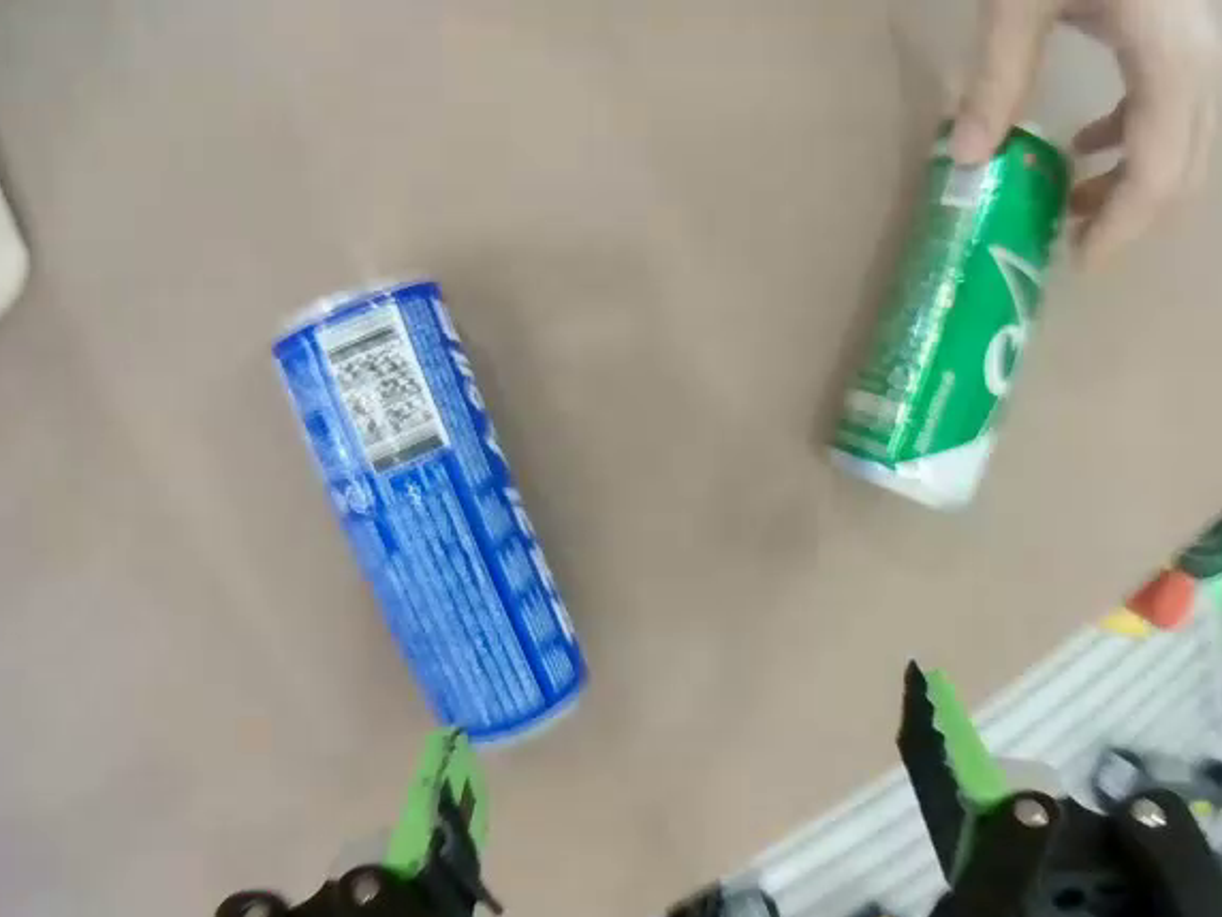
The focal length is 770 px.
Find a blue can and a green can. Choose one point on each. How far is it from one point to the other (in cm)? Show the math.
Blue can: pixel (379, 375), depth ≈ 19.0 cm
Green can: pixel (926, 396), depth ≈ 22.4 cm
Gap across the image ≈ 15.5 cm
Depth gap = 22.4 - 19.0 = 3.4 cm
Straight-line distance = √(gap across the image² + depth gap²) = √(15.5² + 3.4²) = 15.9 cm
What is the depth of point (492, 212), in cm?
23.4
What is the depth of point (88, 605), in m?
0.232
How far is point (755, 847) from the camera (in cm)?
30.7
